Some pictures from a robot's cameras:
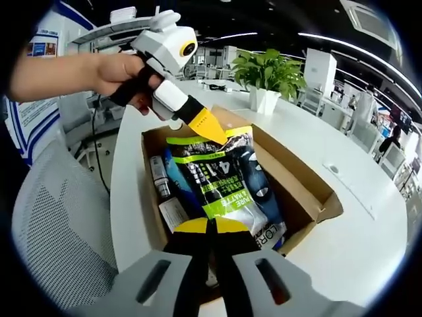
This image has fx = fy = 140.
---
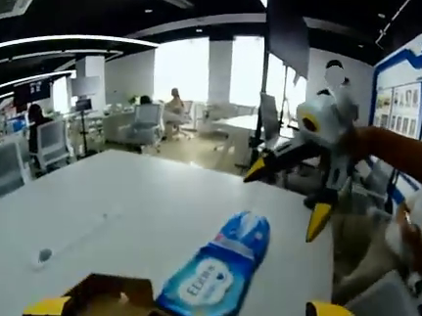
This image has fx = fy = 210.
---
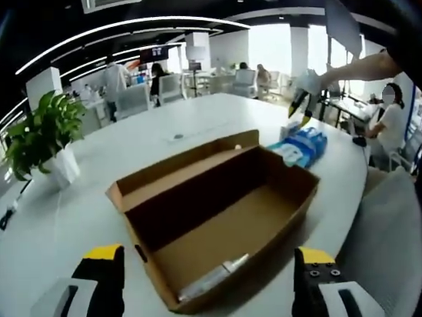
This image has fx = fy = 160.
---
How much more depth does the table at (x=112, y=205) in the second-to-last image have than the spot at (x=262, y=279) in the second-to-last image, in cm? 22.1
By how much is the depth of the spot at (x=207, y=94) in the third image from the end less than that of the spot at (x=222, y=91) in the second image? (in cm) 367.7
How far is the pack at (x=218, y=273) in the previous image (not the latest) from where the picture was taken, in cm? 31.9
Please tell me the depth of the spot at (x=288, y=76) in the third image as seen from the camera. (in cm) 389.4
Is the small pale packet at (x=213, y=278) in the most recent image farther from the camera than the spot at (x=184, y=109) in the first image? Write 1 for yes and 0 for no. 1
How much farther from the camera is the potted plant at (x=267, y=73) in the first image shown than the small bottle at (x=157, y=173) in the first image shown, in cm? 19.4
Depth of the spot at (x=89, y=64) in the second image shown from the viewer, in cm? 450.9
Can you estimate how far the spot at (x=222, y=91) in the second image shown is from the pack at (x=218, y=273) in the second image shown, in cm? 457.6
